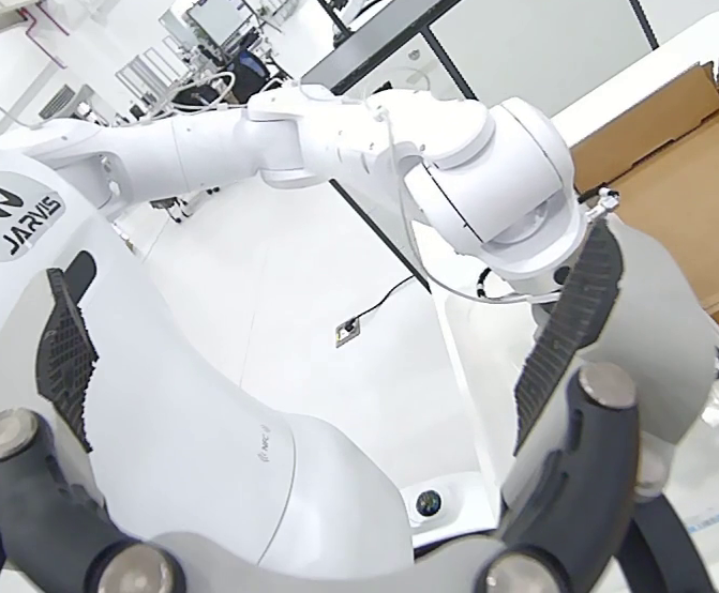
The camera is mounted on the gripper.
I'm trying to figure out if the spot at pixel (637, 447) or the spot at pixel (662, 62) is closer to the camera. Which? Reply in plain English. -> Looking at the spot at pixel (637, 447) and the spot at pixel (662, 62), what sits nearer the lens is the spot at pixel (637, 447).
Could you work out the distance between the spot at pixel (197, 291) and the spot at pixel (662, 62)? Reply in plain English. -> The straight-line distance between the spot at pixel (197, 291) and the spot at pixel (662, 62) is 3.492 metres.
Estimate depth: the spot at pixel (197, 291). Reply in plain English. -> In camera coordinates, the spot at pixel (197, 291) has a depth of 3.792 metres.
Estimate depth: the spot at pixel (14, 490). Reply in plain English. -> Seen from the camera, the spot at pixel (14, 490) lies at a depth of 0.066 metres.
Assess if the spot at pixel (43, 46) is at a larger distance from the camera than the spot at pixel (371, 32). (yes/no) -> Yes
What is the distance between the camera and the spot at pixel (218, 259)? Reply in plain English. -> The spot at pixel (218, 259) appears at a camera distance of 3.996 metres.
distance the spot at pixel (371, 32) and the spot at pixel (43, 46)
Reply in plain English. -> The distance of the spot at pixel (371, 32) from the spot at pixel (43, 46) is about 6.058 metres.
